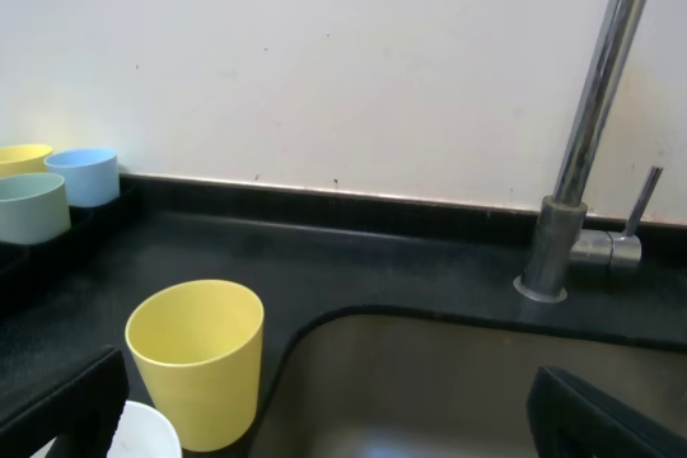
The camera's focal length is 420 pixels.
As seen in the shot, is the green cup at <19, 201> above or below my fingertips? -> In the shot, the green cup at <19, 201> is above the fingertips.
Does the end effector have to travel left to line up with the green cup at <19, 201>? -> Yes
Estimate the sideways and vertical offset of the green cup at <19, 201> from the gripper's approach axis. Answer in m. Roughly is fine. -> The alignment correction needed for the green cup at <19, 201> in the gripper's own frame is 0.29 m left and 0.08 m down.
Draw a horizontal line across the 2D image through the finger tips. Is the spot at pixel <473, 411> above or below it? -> The spot at pixel <473, 411> appears below the finger tips in the 2D image.
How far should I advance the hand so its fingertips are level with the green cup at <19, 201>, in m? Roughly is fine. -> 0.27 m in the pointing direction.
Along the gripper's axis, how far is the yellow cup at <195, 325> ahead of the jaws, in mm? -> 141 mm more.
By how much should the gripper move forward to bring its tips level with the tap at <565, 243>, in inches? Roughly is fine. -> About 10 in, forward only.
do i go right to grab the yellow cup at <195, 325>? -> No
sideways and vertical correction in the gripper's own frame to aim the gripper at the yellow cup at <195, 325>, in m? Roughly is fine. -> It's 0.09 m left and 0.11 m down in the gripper's frame.
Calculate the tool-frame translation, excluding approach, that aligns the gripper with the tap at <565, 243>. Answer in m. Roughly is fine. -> Aligning the claw with the tap at <565, 243> in the tool frame takes 0.21 m right and 0.11 m down.
